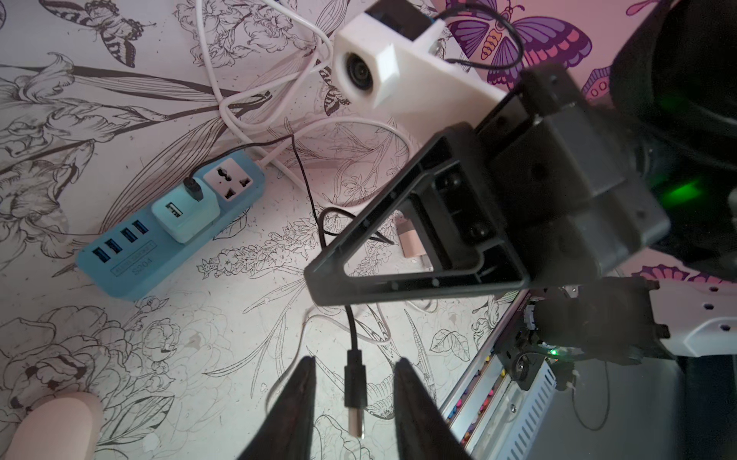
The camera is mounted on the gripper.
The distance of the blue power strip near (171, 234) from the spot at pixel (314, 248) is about 6in.
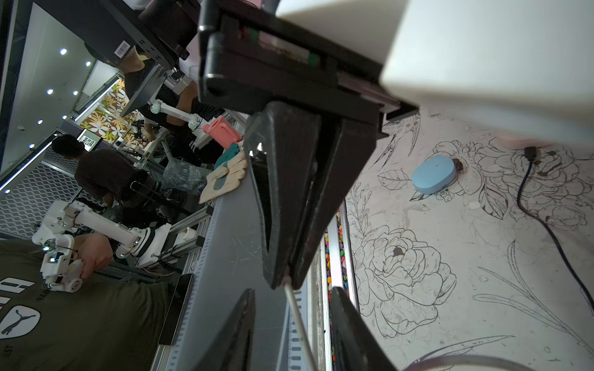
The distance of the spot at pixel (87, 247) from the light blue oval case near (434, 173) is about 39in.
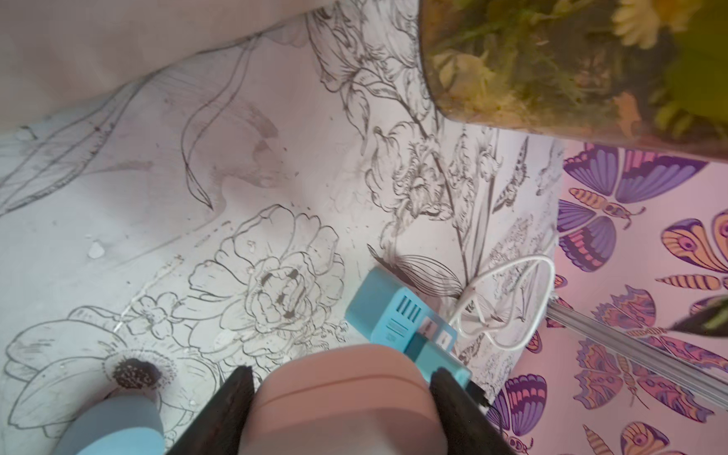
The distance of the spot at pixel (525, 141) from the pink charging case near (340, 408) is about 15in.
